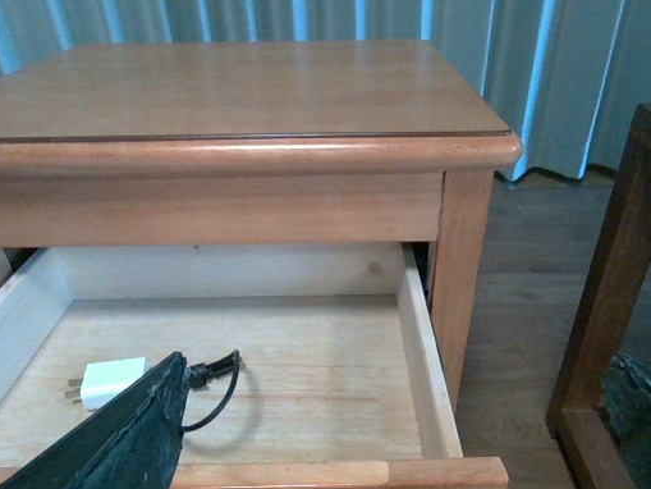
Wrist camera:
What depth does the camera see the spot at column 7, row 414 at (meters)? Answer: around 0.411 m
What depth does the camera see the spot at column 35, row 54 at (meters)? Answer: around 1.273 m
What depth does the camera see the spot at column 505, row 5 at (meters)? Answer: around 1.282 m
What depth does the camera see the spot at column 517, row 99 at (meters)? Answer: around 1.392 m
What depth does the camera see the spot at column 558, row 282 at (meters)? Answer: around 1.131 m
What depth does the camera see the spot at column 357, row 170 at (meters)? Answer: around 0.378 m
